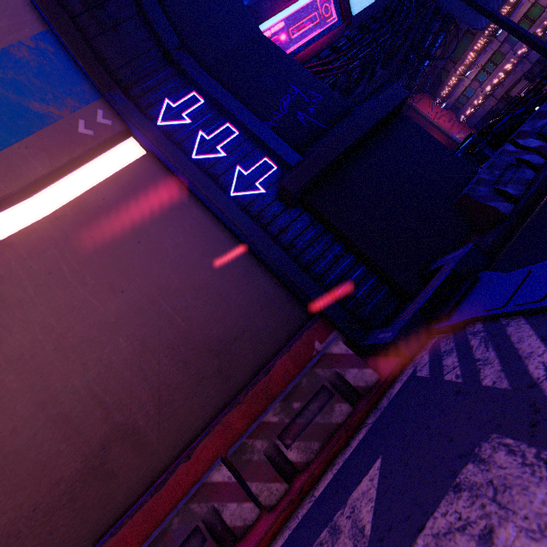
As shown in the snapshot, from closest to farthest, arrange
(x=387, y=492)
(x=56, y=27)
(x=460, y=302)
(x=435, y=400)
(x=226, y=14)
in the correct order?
(x=387, y=492), (x=435, y=400), (x=460, y=302), (x=56, y=27), (x=226, y=14)

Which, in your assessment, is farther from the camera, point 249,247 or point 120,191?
point 120,191

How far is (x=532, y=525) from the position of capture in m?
1.58

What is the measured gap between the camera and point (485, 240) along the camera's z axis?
5.26 m

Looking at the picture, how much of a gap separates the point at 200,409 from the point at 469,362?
16.3 ft

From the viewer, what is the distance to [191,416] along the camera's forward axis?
18.7 ft

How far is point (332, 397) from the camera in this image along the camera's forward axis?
4215mm

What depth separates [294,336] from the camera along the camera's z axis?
6.45 m

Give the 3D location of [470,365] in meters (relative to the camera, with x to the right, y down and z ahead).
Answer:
(2.23, 1.04, 3.10)

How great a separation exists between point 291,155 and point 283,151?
0.81ft

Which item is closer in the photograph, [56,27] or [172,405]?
[172,405]

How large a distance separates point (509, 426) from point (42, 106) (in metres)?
10.2

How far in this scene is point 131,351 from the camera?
5.96 meters

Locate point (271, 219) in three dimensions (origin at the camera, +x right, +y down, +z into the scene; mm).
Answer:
(-52, -1319, 6648)

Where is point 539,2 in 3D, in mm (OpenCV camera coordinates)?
(29462, -29935, 30266)

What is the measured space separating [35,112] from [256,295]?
6.98 m

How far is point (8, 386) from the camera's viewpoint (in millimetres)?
5371

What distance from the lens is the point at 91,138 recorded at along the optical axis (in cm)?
711

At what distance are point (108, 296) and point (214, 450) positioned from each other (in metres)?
4.05

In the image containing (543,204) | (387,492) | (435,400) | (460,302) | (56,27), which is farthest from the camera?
(56,27)

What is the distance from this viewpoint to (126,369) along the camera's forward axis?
19.1 feet

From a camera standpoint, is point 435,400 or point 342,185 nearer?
point 435,400

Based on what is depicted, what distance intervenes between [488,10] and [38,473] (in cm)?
1613
